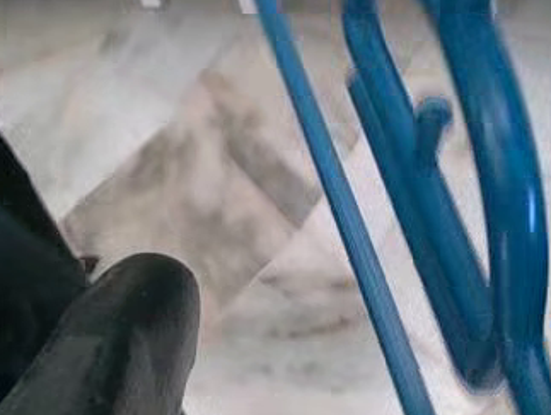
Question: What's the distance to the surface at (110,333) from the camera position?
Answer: 74 mm

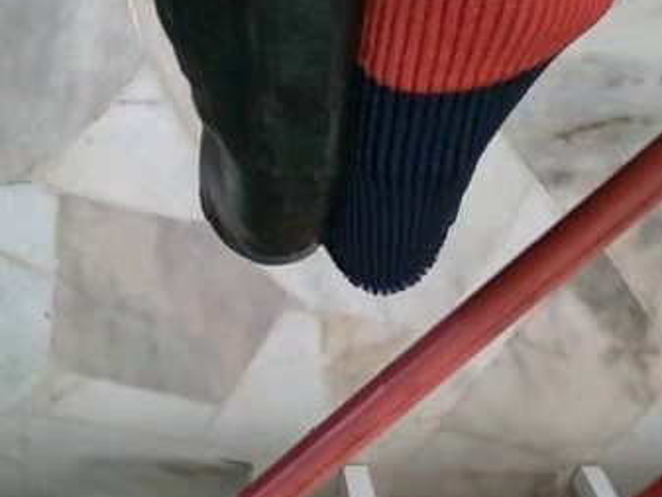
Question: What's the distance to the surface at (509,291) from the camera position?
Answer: 93 mm

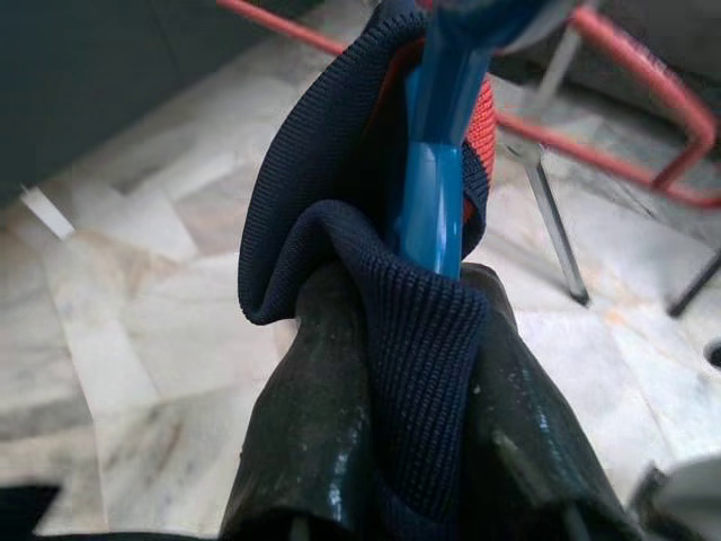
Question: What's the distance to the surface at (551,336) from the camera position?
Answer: 844 mm

